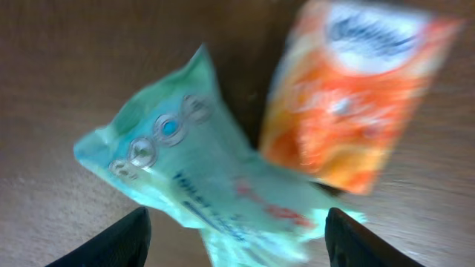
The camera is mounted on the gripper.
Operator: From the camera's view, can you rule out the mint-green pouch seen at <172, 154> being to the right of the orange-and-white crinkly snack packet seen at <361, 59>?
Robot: yes
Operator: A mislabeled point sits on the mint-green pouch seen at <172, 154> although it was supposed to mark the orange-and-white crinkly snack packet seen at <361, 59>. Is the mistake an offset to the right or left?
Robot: left
